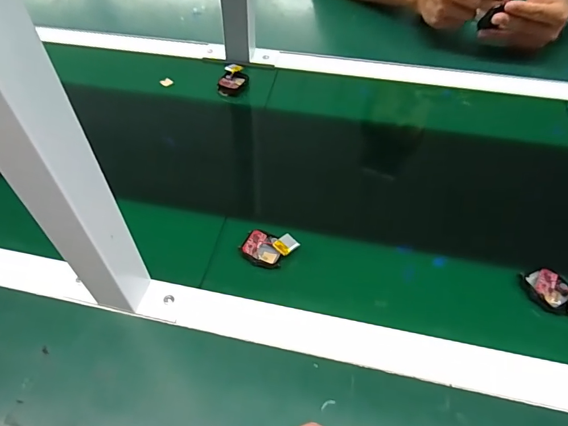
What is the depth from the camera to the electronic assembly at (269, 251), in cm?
42.1
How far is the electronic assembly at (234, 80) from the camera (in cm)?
59.8
